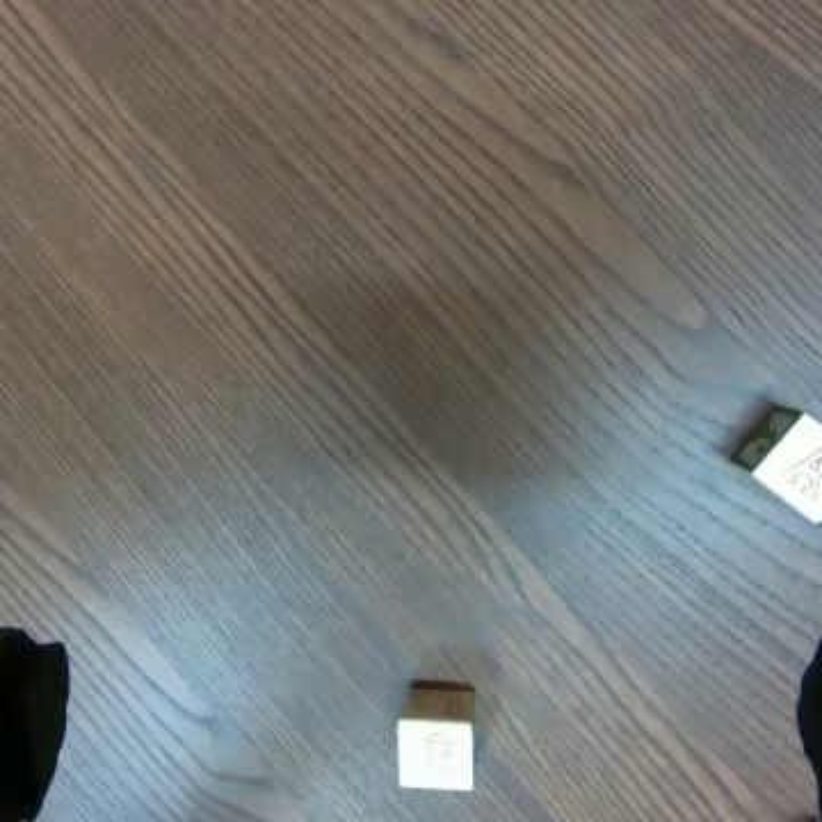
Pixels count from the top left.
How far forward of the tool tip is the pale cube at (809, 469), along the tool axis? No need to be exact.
17cm or so.
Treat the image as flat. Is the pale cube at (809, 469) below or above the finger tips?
In the image, the pale cube at (809, 469) is above the finger tips.
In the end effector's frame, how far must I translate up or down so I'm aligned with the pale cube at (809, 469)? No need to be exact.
You'd move 7cm down.
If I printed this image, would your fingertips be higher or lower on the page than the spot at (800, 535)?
The fingertips are lower in the image.
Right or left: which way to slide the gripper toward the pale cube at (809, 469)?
Hmm, right.
